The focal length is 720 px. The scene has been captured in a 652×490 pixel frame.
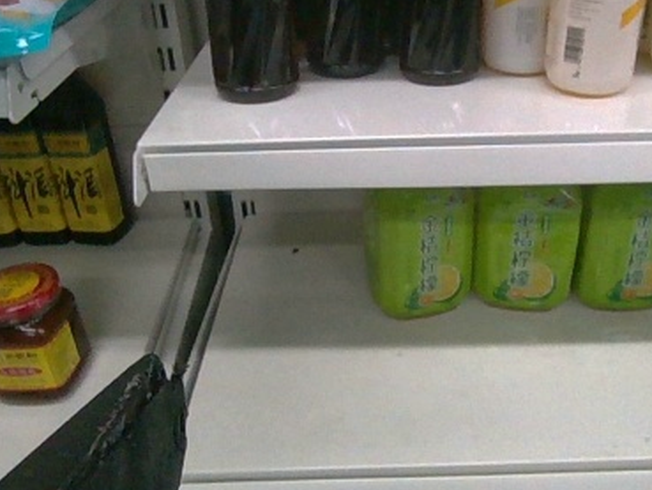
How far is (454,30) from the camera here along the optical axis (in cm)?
53.5

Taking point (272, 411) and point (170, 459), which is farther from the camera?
point (272, 411)

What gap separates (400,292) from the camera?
70.5 centimetres

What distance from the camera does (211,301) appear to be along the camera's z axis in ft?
2.579

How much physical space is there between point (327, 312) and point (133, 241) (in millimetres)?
291

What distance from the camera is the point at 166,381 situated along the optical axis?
100mm

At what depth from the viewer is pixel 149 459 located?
9.4 cm

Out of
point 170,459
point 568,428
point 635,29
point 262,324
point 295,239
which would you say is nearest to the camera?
point 170,459

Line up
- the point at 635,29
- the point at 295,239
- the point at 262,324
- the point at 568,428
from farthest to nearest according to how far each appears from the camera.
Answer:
1. the point at 295,239
2. the point at 262,324
3. the point at 568,428
4. the point at 635,29

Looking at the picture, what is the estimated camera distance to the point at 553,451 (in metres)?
0.580

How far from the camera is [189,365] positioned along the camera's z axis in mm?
707

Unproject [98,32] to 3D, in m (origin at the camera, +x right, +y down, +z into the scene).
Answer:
(-0.194, -0.182, 0.616)

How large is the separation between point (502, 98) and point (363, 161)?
0.131m

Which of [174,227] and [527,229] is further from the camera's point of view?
[174,227]

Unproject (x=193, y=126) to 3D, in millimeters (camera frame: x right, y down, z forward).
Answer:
(-95, -86, 519)

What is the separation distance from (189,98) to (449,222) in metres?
0.264

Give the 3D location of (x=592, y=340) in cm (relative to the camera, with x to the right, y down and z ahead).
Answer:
(26.0, 9.4, 68.2)

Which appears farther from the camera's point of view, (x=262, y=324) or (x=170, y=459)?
(x=262, y=324)

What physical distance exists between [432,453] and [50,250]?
54.4 centimetres

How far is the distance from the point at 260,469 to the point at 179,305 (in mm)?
255

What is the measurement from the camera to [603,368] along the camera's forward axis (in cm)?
64.9

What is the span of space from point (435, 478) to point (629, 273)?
0.286 meters

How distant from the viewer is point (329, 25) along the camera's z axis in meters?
0.563
